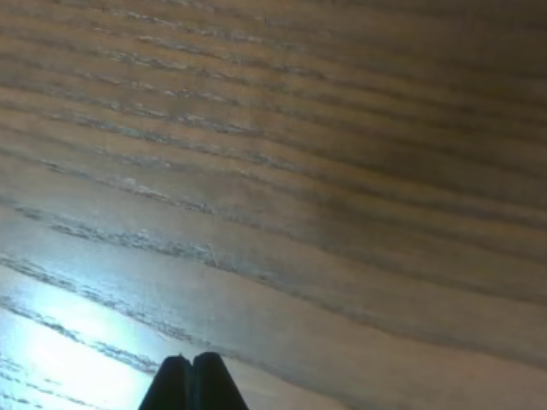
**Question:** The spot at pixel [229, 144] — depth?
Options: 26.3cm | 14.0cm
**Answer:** 14.0cm

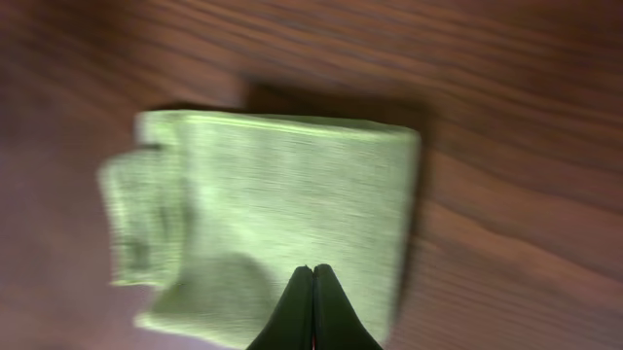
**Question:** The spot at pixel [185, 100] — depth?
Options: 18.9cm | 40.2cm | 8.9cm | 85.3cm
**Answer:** 18.9cm

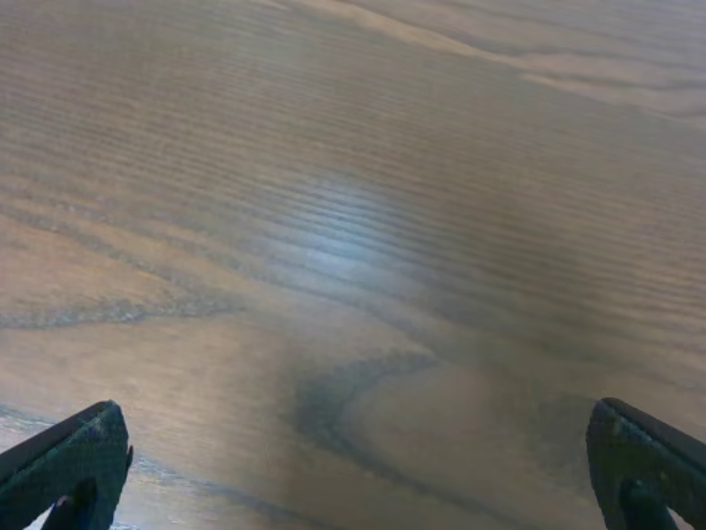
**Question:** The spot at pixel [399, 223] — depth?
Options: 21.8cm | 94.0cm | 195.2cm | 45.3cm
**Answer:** 21.8cm

